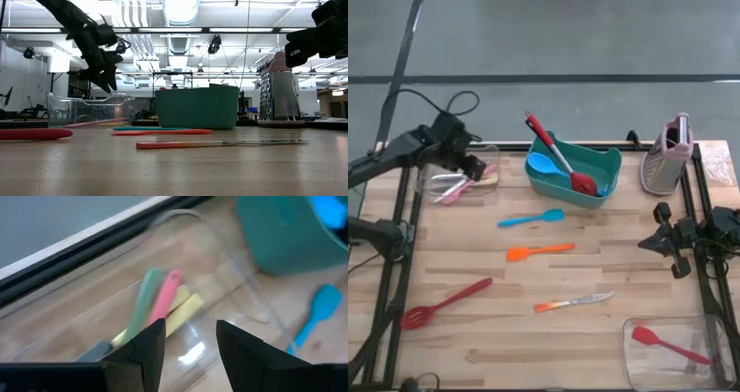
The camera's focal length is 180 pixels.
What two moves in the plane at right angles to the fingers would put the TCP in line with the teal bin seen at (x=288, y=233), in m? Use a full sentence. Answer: Relative to where the gripper currently aims, the teal bin seen at (x=288, y=233) lies 0.109 metres to the right and 0.054 metres up.
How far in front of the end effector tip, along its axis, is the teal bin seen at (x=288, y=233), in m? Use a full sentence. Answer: Looking down the gripper's axis, the fingertips are behind the teal bin seen at (x=288, y=233) by 0.100 metres.
